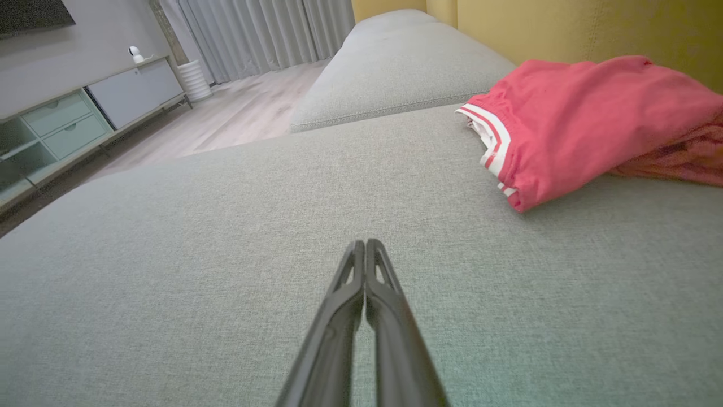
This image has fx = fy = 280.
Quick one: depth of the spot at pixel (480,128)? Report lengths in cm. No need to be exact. 28
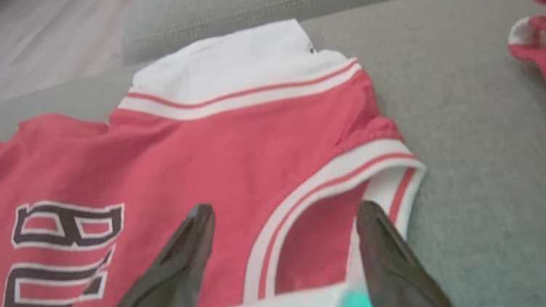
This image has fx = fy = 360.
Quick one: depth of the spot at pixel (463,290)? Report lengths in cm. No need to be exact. 12
